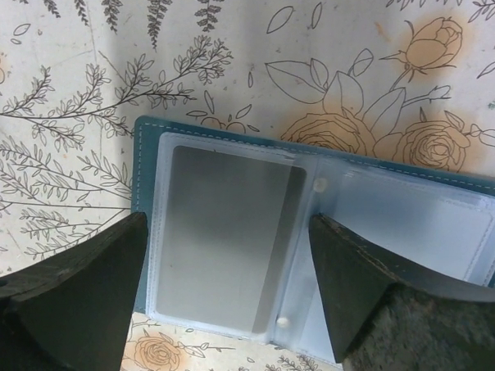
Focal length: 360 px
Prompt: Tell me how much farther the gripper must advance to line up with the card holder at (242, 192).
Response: 0.3in

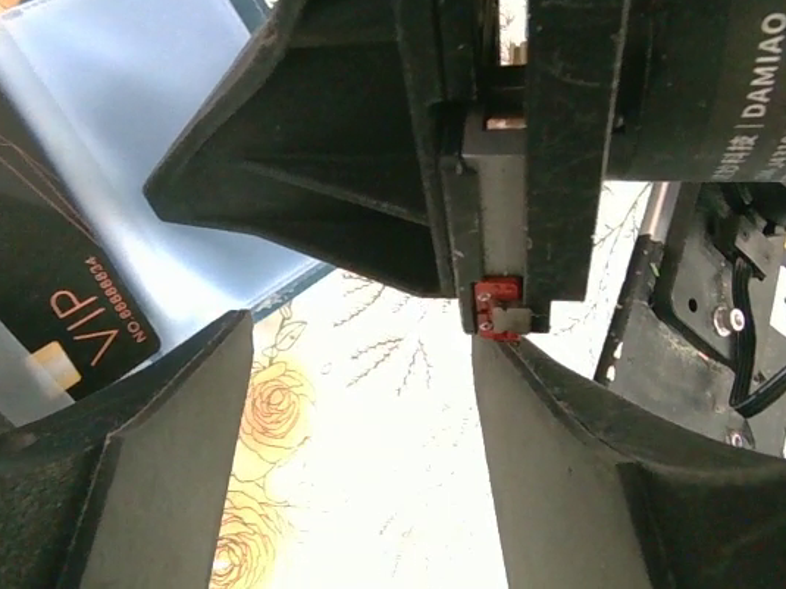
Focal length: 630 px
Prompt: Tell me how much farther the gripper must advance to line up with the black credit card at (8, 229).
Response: 0.6in

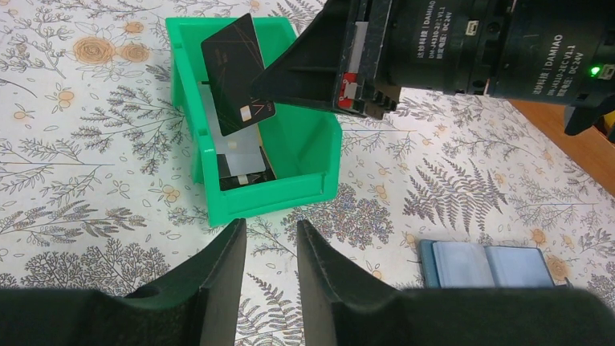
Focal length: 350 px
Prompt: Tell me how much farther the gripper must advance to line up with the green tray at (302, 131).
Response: 6.8in

